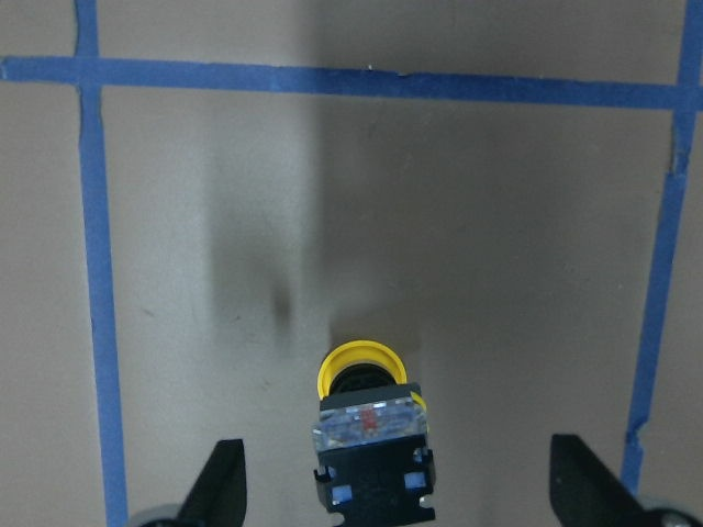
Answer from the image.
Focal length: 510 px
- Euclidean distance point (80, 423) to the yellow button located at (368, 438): 14.6 centimeters
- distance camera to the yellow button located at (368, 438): 15.5 centimeters
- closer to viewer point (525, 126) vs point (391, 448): point (391, 448)
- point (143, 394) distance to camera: 22.6 centimeters
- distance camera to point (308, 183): 21.1 centimeters
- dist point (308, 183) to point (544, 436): 16.1 centimeters
